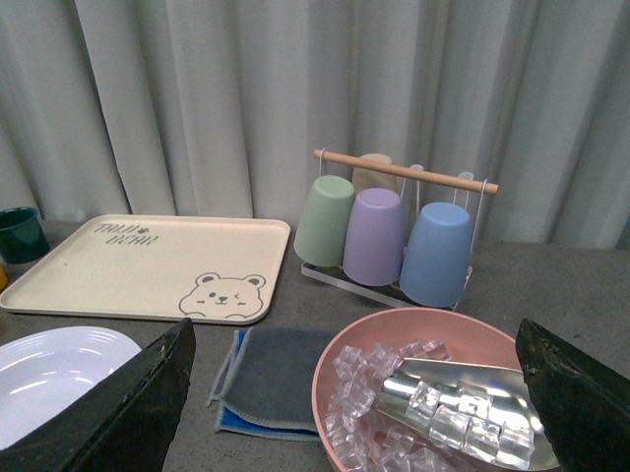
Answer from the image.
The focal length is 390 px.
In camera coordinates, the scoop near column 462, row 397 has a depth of 30.9 cm.
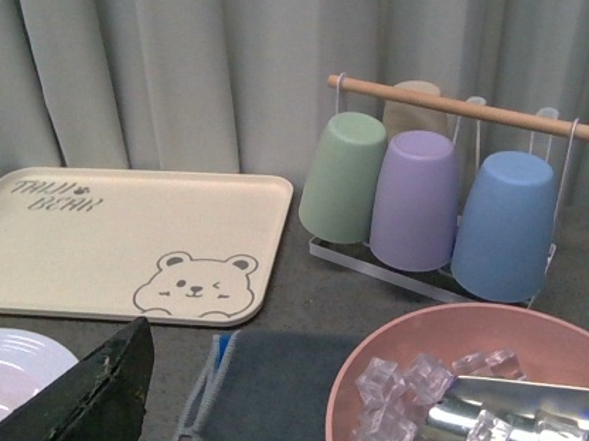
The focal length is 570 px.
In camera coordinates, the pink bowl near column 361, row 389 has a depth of 34.9 cm.
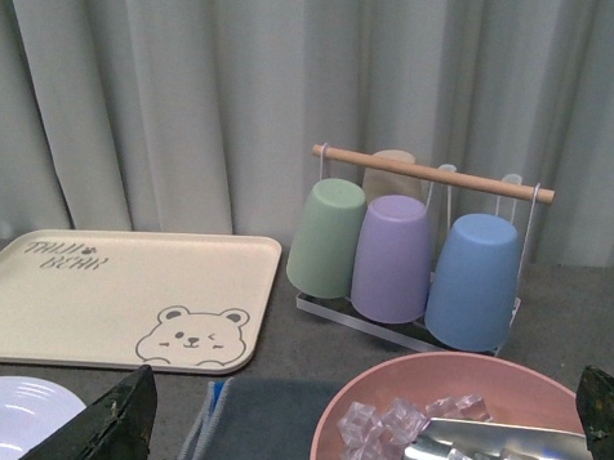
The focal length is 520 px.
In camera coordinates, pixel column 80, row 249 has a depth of 72.0 cm.
